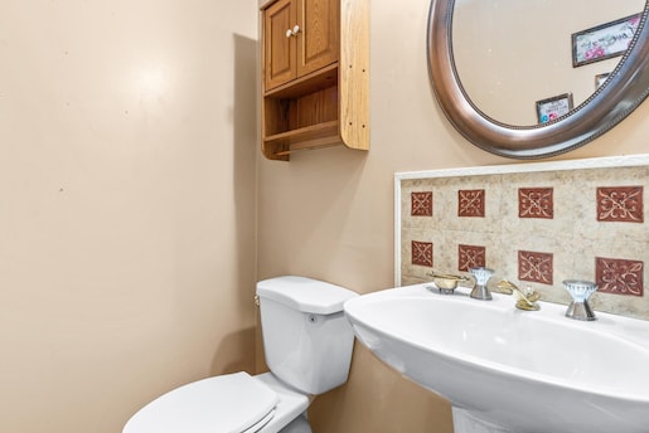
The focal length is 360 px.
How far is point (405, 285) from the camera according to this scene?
1.17 meters

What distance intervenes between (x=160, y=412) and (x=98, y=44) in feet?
4.27

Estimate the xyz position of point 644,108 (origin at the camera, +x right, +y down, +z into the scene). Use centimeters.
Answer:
(64, -22, 77)

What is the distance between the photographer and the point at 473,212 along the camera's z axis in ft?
3.35

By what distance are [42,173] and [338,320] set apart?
3.75ft

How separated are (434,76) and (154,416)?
1285 mm

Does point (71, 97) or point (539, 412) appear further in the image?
point (71, 97)

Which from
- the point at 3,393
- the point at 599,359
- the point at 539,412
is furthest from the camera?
the point at 3,393

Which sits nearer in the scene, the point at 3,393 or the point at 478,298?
the point at 478,298

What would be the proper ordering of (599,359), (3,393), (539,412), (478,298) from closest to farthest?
(539,412)
(599,359)
(478,298)
(3,393)

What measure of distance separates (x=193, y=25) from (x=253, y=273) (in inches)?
45.8

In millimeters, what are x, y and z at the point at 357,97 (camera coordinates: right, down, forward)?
(108, -402, 1223)

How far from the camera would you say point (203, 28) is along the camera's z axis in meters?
1.56

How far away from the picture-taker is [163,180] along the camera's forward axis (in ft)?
4.80

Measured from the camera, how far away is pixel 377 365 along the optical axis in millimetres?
1262

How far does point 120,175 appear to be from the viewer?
4.46 ft

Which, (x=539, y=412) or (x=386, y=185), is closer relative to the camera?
(x=539, y=412)

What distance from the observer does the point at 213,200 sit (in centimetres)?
162

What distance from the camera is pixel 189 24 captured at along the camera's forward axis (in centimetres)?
152

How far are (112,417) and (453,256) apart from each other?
138cm

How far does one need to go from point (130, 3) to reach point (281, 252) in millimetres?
1185

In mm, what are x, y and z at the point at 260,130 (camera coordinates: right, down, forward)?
(-296, -395, 1630)

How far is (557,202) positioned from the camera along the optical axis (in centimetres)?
88
